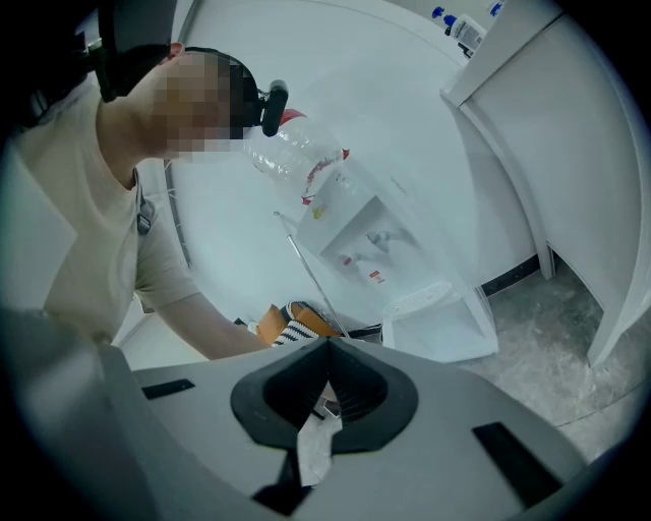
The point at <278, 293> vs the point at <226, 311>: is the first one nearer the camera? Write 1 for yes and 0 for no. 1
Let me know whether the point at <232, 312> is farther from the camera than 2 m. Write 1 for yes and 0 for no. 1
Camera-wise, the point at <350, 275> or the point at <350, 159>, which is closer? The point at <350, 159>.
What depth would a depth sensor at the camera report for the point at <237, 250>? Around 1.32 m.
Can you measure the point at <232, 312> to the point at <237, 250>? Around 2.07 m.
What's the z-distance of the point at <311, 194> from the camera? Around 0.46 m.
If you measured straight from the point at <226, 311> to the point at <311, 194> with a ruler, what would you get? Around 3.21 m.
